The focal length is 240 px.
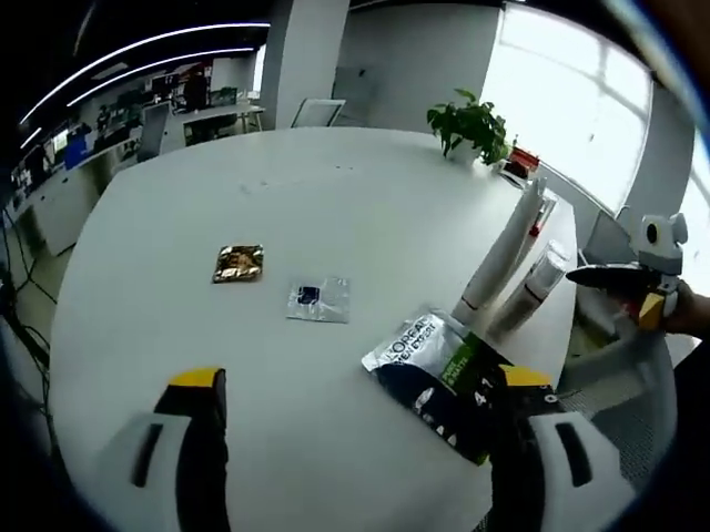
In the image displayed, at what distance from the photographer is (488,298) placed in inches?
8.65

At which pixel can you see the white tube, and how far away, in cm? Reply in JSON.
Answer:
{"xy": [501, 252], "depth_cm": 18.2}

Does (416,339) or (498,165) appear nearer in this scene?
(416,339)

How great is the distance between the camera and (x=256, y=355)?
7.45 inches

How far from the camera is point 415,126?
94.76 inches

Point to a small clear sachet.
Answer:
(318, 299)

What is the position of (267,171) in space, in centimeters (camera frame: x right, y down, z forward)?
(-22.0, -22.5, 49.9)

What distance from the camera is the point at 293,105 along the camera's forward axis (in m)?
2.189

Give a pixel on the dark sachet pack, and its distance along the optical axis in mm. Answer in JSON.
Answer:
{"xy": [449, 382], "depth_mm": 192}

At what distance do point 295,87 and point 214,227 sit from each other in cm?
266.2

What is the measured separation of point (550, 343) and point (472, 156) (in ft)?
2.837

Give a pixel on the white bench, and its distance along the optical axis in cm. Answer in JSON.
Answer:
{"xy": [333, 211], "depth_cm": 39.3}

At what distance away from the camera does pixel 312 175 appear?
1.651ft

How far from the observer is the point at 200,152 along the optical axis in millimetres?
600

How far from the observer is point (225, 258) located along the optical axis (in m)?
0.269

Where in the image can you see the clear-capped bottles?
(533, 283)

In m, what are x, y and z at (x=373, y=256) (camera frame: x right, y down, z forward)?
(0.018, -0.012, 0.318)

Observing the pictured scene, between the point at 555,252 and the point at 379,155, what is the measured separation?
0.657m

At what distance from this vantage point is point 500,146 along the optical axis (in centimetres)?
74.2

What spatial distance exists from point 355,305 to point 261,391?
134mm

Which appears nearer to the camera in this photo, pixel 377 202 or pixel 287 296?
pixel 287 296

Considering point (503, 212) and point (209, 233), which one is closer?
point (209, 233)

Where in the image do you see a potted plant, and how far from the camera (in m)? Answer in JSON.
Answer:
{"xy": [472, 124], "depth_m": 0.721}
